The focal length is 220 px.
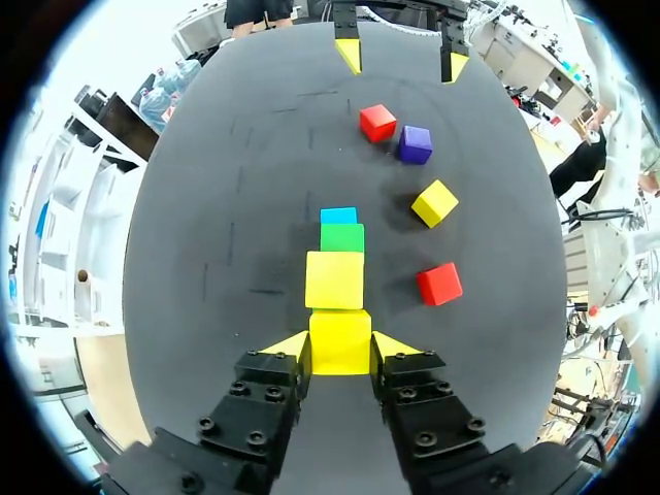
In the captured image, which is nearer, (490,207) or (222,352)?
(222,352)

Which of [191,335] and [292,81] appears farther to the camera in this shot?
[292,81]

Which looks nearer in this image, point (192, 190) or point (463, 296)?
point (463, 296)

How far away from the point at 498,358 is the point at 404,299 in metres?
0.146

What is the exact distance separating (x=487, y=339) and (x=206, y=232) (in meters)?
0.338

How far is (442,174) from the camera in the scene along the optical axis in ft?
0.724

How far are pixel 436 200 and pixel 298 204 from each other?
0.447ft

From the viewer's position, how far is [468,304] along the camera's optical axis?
0.635 feet

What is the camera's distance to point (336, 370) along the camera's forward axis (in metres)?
0.102

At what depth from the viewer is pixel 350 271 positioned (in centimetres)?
11.4

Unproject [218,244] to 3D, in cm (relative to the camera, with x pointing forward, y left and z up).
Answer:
(21.2, 13.4, 0.8)

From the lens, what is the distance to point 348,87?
25.1 centimetres

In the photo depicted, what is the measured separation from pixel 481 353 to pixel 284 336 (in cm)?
21.1

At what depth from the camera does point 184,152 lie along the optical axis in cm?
24.1

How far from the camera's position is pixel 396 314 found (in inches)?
7.68

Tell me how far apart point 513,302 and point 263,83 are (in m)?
0.480

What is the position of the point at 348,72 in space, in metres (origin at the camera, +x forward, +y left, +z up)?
(0.260, -0.013, 0.288)

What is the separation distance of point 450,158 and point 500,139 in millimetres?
126

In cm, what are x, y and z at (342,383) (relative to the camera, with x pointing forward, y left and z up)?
(18.4, -0.3, -12.7)

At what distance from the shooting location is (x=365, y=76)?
25.7 cm

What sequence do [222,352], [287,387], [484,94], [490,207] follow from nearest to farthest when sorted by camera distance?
[287,387], [222,352], [490,207], [484,94]

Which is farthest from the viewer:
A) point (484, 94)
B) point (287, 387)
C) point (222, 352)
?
point (484, 94)

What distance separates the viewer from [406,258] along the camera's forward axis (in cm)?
20.5
